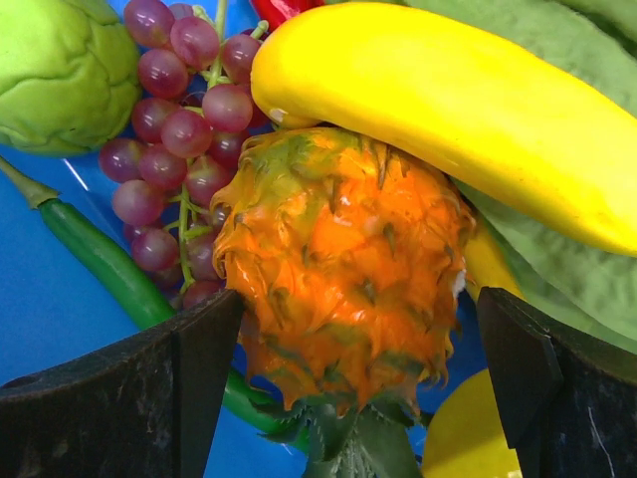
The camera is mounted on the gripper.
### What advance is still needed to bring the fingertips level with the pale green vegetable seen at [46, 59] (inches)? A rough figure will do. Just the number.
2

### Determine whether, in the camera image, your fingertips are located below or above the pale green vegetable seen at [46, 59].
Below.

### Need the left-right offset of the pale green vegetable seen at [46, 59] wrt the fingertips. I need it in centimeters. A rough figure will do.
left: 10

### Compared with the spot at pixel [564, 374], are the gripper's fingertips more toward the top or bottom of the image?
Top.

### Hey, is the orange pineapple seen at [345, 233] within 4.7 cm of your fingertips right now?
Yes.

